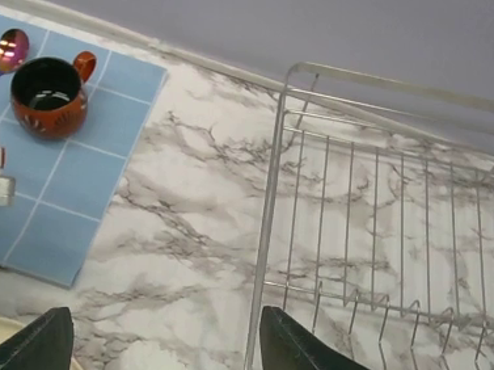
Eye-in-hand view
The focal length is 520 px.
Q1. Hey, how wide's the mug at column 49, row 101?
A: 0.051 meters B: 0.022 meters C: 0.033 meters D: 0.078 meters
A1. D

Q2. How far apart are the mug at column 49, row 101 and the rack at column 416, row 243 in real space, point to point?
A: 0.443 meters B: 0.070 meters C: 0.129 meters D: 0.239 meters
A2. A

